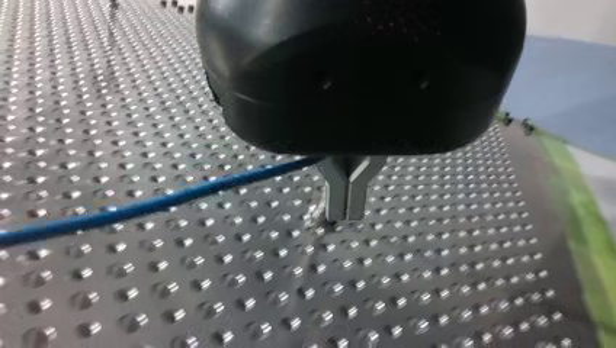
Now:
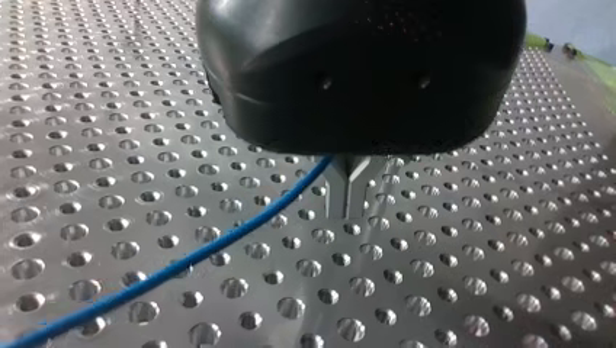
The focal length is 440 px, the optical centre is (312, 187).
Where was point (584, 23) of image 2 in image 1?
[546, 100]
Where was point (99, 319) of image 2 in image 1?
out of view
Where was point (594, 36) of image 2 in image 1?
[554, 113]
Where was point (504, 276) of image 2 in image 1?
out of view
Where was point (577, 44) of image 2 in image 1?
[537, 119]
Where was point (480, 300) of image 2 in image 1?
out of view
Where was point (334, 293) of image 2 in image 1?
out of view
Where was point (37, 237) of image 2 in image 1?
out of view
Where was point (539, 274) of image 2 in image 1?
out of view
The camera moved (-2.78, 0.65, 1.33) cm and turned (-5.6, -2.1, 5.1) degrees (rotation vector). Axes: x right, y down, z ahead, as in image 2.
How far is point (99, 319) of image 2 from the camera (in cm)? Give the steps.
Match in image 1: out of view, so can't triangulate
Depth: about 12.6 cm
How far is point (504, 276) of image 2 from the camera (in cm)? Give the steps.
Match in image 1: out of view, so can't triangulate
Depth: about 17.4 cm
